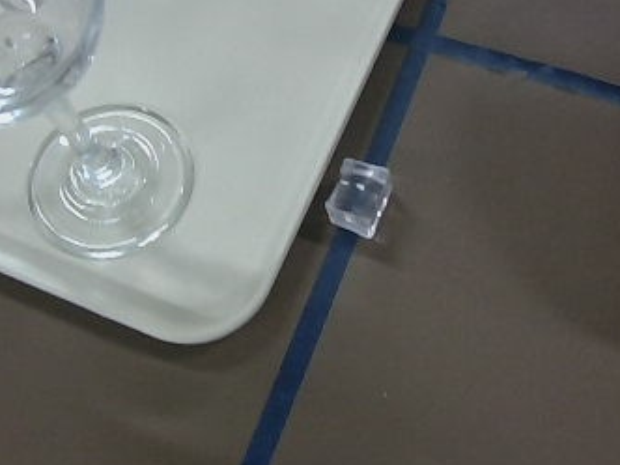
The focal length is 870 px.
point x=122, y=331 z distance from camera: 13.7 inches
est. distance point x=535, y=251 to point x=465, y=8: 4.6 inches
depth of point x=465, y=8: 15.2 inches
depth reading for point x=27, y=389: 13.6 inches
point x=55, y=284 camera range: 13.9 inches
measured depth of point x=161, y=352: 13.6 inches
